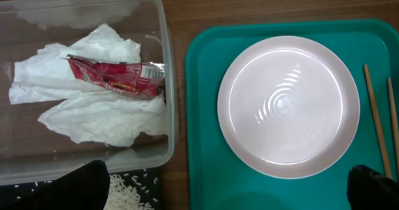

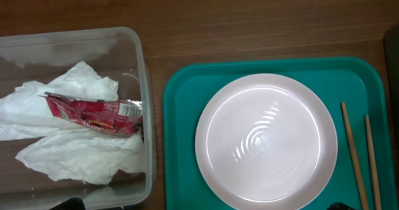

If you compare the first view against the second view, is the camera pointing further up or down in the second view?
up
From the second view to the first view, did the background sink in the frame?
no
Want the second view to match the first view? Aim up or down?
down
